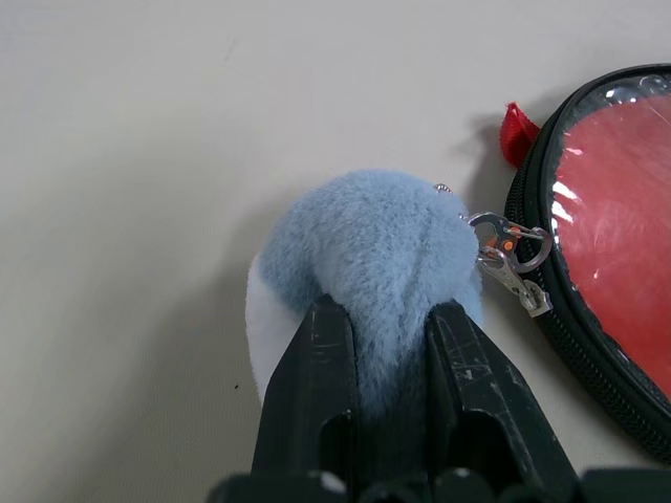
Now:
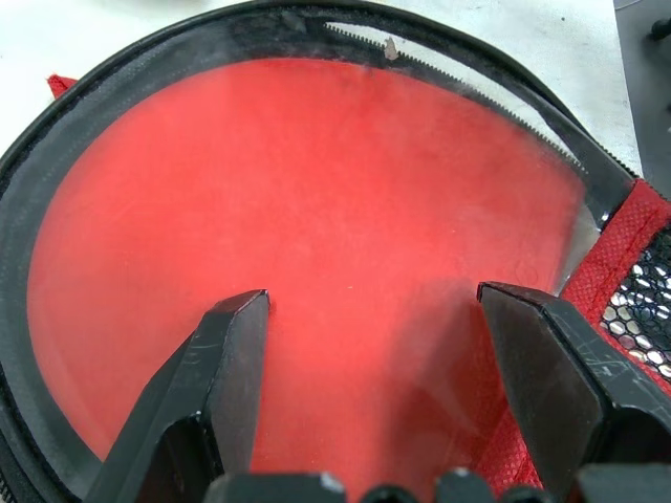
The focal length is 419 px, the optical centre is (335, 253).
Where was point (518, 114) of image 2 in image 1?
out of view
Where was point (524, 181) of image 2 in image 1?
out of view
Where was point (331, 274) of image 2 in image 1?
out of view
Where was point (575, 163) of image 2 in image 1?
out of view
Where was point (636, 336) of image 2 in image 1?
out of view
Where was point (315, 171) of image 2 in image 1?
out of view
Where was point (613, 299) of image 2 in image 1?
out of view
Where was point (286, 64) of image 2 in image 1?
out of view
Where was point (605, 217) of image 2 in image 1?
out of view
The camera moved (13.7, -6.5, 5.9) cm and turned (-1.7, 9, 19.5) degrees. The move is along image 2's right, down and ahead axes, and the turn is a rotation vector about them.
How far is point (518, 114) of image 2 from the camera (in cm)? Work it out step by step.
Same point in image 1: out of view, so can't triangulate
Estimated depth ≈ 13.2 cm
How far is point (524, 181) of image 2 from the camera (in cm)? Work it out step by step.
Same point in image 1: out of view, so can't triangulate
Estimated depth ≈ 12.5 cm
